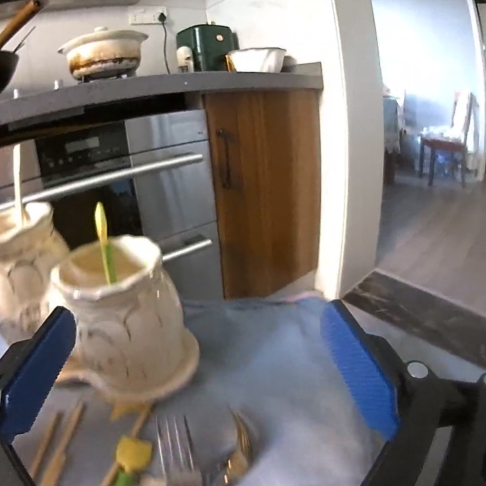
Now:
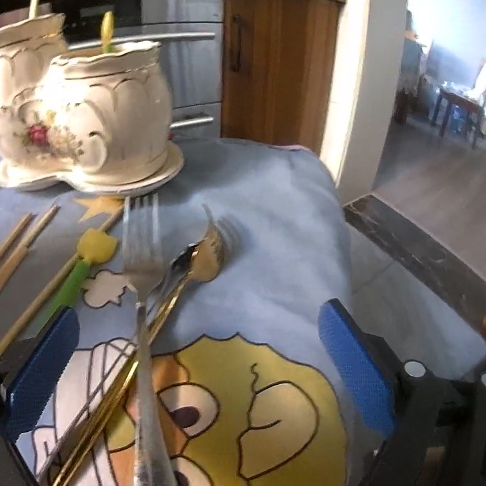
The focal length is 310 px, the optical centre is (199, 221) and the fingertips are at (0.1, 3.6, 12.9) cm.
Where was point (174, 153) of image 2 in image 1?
[189, 343]
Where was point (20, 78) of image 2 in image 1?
[22, 295]
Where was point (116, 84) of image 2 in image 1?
[126, 313]
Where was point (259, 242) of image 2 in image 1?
[283, 429]
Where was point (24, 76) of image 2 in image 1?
[26, 293]
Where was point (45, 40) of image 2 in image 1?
[40, 249]
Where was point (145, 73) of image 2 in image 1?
[153, 295]
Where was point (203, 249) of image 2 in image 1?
[235, 459]
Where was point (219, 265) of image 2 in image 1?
[249, 461]
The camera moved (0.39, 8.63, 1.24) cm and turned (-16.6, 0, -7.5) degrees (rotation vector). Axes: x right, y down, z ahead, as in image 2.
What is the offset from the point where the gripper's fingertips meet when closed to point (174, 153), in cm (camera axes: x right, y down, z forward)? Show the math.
Match in image 1: (189, 343)
Lens distortion: too large to triangulate
Depth ≈ 26.5 cm
Right of the camera ≈ -2.1 cm
Down from the camera ≈ -6.0 cm
From the fingertips = (right, down, depth) - fingertips = (-2.1, -6.0, 26.5) - (0.1, 3.6, 12.9) = (-2.2, -9.6, 13.6) cm
Would closing now pinch that exact spot? no
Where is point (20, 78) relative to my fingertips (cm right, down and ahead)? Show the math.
Match in image 1: (22, 295)
Lens distortion: too large to triangulate
Depth ≈ 18.5 cm
Right of the camera ≈ -13.3 cm
Down from the camera ≈ -10.7 cm
From the fingertips = (right, down, depth) - fingertips = (-13.3, -10.7, 18.5) - (0.1, 3.6, 12.9) = (-13.4, -14.3, 5.6) cm
Would closing now pinch that exact spot? no
